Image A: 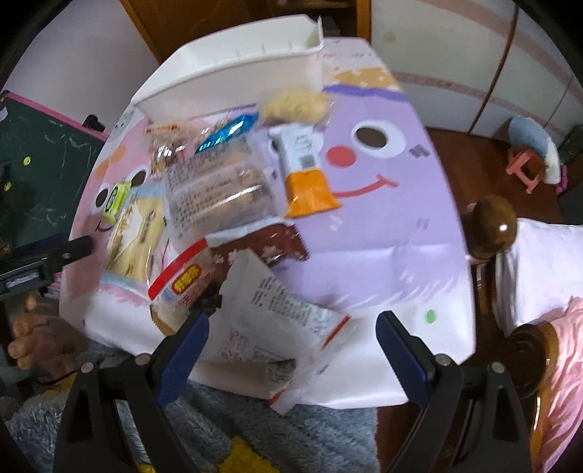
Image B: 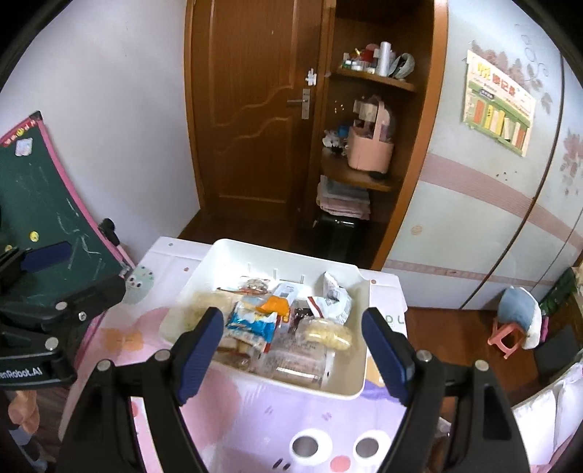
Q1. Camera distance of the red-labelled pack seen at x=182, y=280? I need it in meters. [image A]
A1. about 0.171 m

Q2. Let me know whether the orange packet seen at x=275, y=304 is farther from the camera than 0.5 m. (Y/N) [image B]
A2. N

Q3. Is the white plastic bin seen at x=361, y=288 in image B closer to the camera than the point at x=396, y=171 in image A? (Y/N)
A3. N

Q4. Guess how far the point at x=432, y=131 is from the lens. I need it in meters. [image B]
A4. about 0.555 m

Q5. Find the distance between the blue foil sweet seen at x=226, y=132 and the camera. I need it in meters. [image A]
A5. about 0.200 m

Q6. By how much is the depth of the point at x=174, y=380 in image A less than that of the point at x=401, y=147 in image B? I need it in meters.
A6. 0.638 m

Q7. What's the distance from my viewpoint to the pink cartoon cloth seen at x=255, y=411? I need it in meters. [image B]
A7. about 0.285 m

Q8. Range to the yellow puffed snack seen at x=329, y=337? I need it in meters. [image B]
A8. about 0.331 m

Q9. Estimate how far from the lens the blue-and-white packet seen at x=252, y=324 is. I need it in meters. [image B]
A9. about 0.336 m

